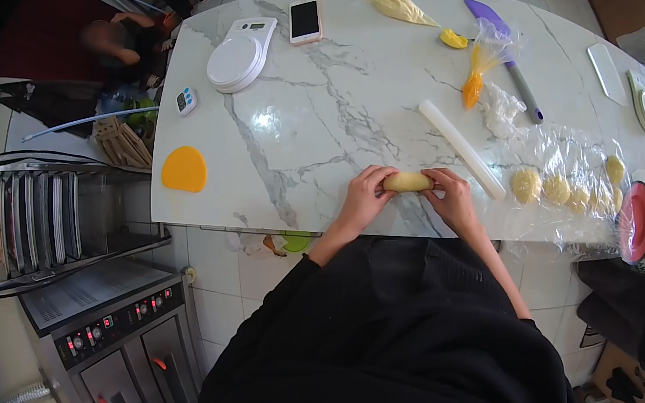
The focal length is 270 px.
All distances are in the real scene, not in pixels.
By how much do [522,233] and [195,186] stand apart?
681 millimetres

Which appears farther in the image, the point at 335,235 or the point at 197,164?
the point at 197,164

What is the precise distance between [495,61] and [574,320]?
175.1 cm

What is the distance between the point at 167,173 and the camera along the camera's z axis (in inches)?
22.48

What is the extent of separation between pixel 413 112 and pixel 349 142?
132 mm

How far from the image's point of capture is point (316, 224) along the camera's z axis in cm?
49.2

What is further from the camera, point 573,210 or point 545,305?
point 545,305

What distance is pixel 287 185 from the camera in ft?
1.655

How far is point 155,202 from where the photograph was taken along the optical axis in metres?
0.591

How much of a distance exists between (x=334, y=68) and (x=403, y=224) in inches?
13.08

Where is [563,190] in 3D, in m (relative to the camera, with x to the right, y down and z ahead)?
(0.451, -0.034, 0.344)

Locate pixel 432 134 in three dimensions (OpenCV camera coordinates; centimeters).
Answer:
(19.5, -12.5, 44.0)

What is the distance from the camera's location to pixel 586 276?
2.902ft

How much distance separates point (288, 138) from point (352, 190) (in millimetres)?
179

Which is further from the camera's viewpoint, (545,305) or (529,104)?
(545,305)

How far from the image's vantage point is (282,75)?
503mm

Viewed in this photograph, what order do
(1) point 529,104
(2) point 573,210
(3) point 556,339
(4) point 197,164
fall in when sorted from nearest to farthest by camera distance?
(2) point 573,210 < (1) point 529,104 < (4) point 197,164 < (3) point 556,339

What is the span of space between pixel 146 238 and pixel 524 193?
2.017 m

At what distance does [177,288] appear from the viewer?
133.9 cm

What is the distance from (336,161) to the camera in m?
0.479

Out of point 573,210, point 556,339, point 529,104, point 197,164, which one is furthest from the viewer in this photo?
point 556,339

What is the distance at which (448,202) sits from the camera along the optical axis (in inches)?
14.99

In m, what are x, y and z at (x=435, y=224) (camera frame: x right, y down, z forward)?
(0.201, 0.039, 0.442)
